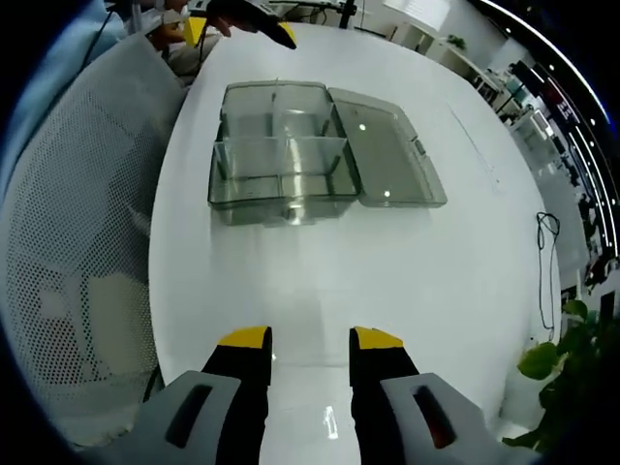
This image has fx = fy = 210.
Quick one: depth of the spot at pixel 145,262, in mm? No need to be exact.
160 mm.
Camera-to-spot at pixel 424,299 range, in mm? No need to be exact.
200 mm.
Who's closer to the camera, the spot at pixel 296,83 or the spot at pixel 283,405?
The spot at pixel 283,405.
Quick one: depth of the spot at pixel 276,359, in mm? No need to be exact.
158 mm.
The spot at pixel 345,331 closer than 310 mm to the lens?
Yes.
